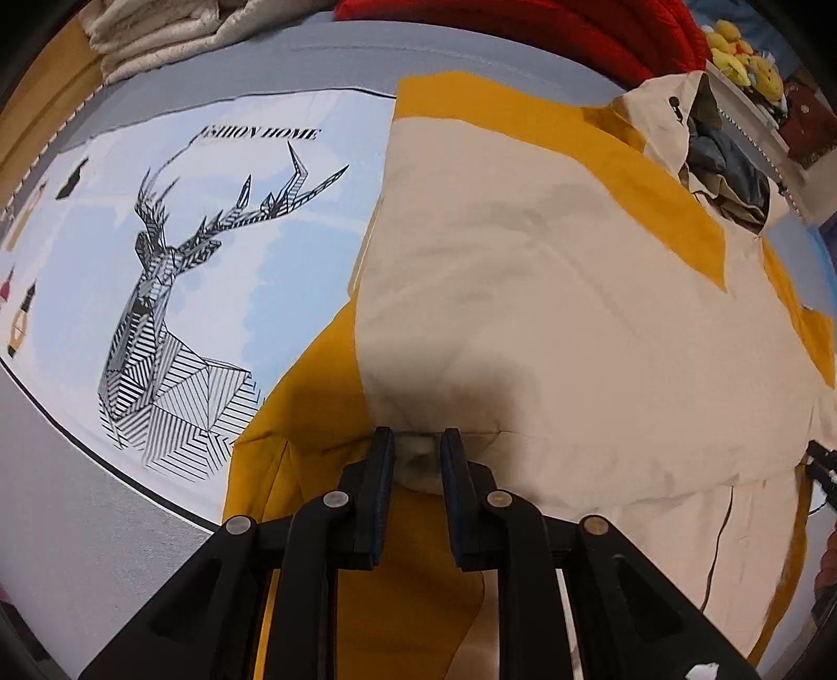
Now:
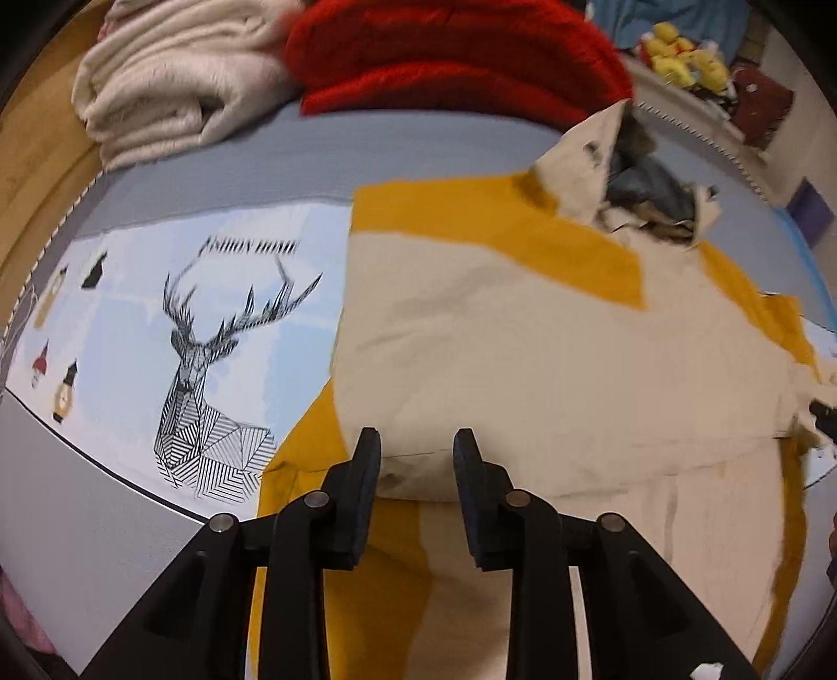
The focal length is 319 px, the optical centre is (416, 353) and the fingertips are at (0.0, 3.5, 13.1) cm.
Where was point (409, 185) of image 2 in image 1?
[475, 82]
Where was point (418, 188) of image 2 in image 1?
[486, 85]
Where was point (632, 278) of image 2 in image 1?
[716, 250]
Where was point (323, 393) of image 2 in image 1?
[336, 321]
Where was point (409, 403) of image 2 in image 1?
[463, 348]
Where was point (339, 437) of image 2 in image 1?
[359, 390]
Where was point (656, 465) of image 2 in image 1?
[717, 472]
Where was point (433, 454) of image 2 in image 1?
[489, 434]
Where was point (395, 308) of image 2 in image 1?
[454, 214]
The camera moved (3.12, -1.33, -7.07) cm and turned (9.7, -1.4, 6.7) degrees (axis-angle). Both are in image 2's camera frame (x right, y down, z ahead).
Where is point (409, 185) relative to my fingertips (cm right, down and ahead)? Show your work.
In image 1: (475, 82)
Lens distortion: too large to triangulate
Depth: about 26.3 cm
Right of the camera: about -0.6 cm
Down from the camera: about -15.3 cm
From the fingertips = (right, down, depth) - fingertips = (-0.6, -15.3, 26.3) - (0.0, 3.5, 13.1) = (-0.6, -18.8, 13.2) cm
Is that point where the fingertips would close? no
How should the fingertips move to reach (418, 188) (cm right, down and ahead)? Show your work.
In image 1: (486, 85)
Lens distortion: too large to triangulate
Depth: about 26.1 cm
Right of the camera: about 0.2 cm
Down from the camera: about -15.0 cm
From the fingertips = (right, down, depth) - fingertips = (0.2, -15.0, 26.1) - (0.0, 3.5, 13.1) = (0.2, -18.5, 13.0) cm
Is that point where the fingertips would close? no
